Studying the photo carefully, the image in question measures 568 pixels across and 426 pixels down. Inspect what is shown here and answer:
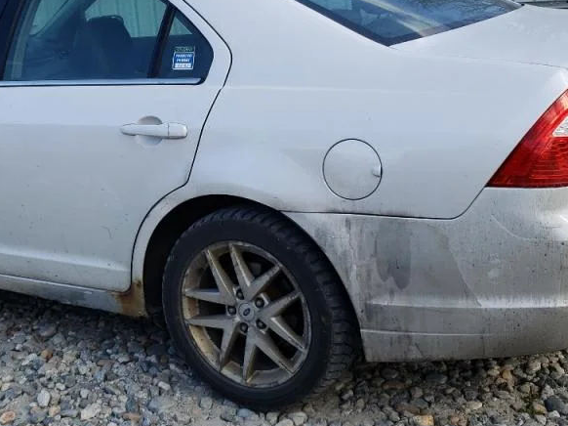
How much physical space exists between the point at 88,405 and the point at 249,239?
3.17 feet

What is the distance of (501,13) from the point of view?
394 centimetres

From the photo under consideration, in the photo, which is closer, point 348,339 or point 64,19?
point 348,339

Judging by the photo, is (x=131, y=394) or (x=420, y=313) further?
(x=131, y=394)

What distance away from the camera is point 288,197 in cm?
321

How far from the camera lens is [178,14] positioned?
359cm

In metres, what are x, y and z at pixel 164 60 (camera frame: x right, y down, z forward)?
(-0.43, -0.54, 3.58)

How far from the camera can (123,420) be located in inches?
143

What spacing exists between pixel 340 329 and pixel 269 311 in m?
0.26

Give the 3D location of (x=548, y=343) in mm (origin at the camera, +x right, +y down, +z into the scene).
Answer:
(787, 387, 3156)

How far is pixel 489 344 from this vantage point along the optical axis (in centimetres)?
318

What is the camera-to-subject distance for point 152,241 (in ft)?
11.9

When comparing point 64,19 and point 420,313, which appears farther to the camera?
point 64,19

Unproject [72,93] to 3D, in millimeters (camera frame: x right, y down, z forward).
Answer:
(-786, -444, 3721)

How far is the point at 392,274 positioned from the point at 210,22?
1.09 meters

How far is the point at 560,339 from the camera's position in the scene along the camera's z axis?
3.15m

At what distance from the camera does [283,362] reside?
346cm

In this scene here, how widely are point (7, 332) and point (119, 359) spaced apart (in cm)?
64

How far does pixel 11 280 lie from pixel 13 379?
39cm

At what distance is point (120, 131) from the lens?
11.6ft

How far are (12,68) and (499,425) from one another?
224 cm
